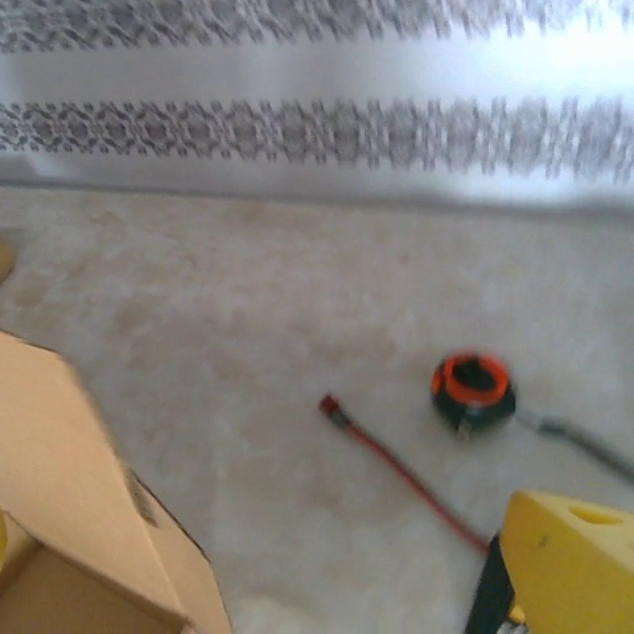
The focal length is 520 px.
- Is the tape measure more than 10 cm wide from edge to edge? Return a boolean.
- False
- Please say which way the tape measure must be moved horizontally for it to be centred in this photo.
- Left
